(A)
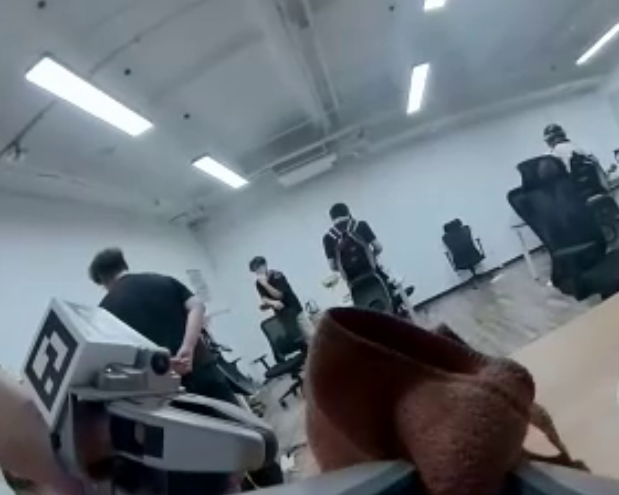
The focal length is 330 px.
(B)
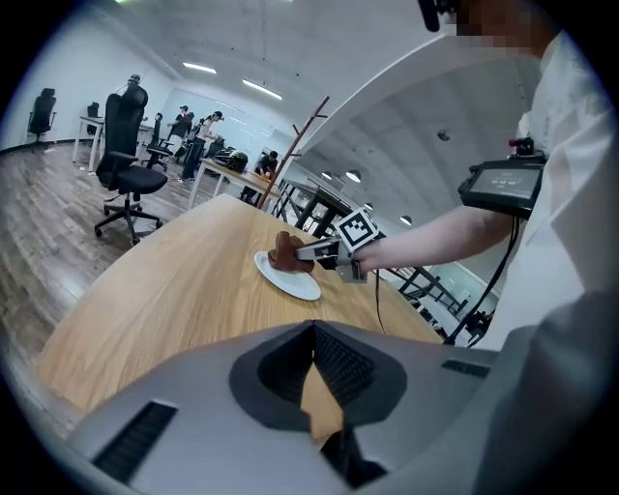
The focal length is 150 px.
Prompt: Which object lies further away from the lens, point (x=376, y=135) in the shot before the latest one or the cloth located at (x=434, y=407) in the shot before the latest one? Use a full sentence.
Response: I'd go with point (x=376, y=135) in the shot before the latest one.

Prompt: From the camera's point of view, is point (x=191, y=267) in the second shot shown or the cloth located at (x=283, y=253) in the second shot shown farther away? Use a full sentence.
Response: The cloth located at (x=283, y=253) in the second shot shown is farther.

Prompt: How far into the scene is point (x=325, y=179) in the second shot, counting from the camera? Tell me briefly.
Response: 5.69 m.

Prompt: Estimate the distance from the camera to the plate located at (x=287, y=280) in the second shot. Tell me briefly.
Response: Somewhere near 0.33 m.

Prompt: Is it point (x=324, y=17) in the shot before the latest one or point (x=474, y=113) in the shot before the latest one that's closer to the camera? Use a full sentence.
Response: Point (x=324, y=17) in the shot before the latest one is closer.

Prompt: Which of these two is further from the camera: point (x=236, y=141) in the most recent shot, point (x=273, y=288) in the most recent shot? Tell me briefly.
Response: Point (x=236, y=141) in the most recent shot is farther.

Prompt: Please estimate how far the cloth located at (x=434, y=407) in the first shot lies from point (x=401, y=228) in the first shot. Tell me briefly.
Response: 5.36 m

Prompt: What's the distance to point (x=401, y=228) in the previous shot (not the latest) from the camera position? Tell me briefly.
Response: 5.26 m.

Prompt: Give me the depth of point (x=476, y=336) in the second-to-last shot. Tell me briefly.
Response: Close to 2.76 m.

